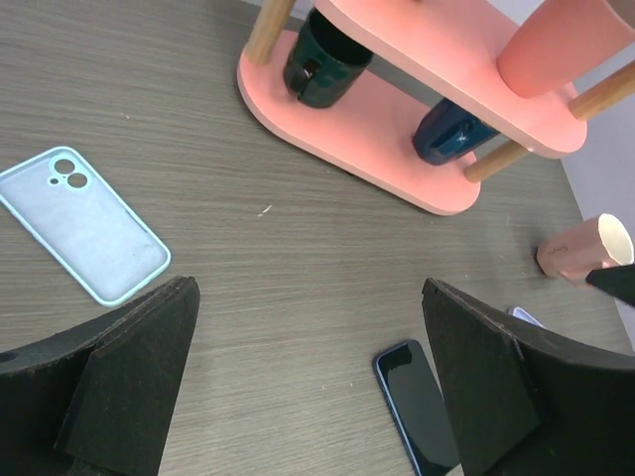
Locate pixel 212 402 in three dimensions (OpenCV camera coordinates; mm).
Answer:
(-96, 147, 351)

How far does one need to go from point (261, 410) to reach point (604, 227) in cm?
54.2

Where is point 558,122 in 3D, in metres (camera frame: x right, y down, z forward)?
(0.268, -0.132, 0.432)

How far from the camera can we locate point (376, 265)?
0.490 metres

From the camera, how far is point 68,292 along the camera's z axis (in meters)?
0.330

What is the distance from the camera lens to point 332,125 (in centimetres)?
50.1

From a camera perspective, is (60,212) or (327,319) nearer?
(60,212)

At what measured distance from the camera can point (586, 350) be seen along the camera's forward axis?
0.259 feet

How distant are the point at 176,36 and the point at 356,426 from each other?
499 millimetres

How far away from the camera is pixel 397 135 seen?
55.1 cm

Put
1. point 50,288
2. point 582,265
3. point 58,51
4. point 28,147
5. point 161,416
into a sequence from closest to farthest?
point 161,416, point 50,288, point 28,147, point 58,51, point 582,265

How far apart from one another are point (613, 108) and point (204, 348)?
34.01 inches

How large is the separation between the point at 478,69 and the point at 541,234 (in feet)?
1.315

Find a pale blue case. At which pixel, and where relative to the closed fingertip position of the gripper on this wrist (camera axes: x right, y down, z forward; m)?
(84, 223), offset (-0.209, -0.033, 0.201)

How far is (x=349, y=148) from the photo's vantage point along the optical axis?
0.501 m

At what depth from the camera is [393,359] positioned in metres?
0.444

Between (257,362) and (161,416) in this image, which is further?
(257,362)

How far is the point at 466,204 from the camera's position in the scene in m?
0.569
